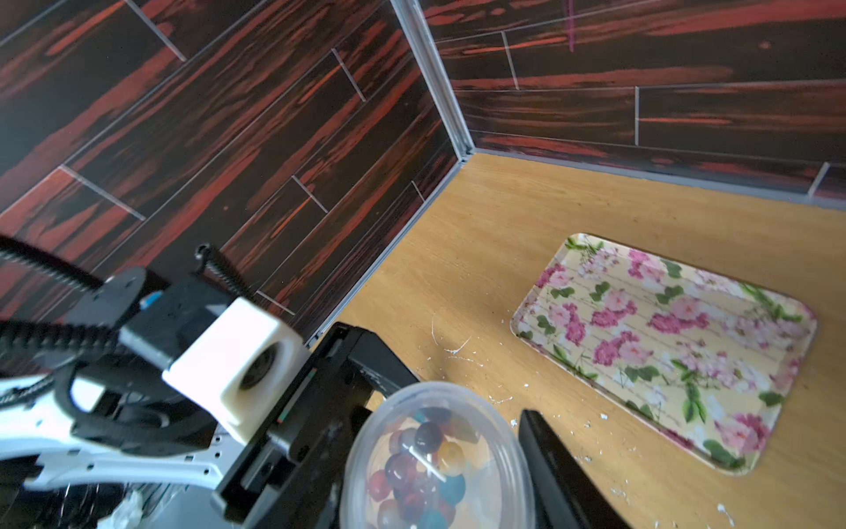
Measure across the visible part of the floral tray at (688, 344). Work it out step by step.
Actual size ≈ 21.0 cm
Edge pixels: (626, 409), (690, 266)
Size in the image = √((690 − 626)² + (409 − 266)²) = 157 px
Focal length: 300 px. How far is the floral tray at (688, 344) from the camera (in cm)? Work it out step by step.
Distance = focal length × actual size / size in the image = 300 × 21.0 / 157 = 40.1 cm
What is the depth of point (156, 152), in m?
0.487
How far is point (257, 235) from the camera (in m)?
0.626
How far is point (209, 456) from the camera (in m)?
0.375
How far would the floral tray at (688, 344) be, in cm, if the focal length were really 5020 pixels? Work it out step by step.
Distance = focal length × actual size / size in the image = 5020 × 21.0 / 157 = 671.5 cm
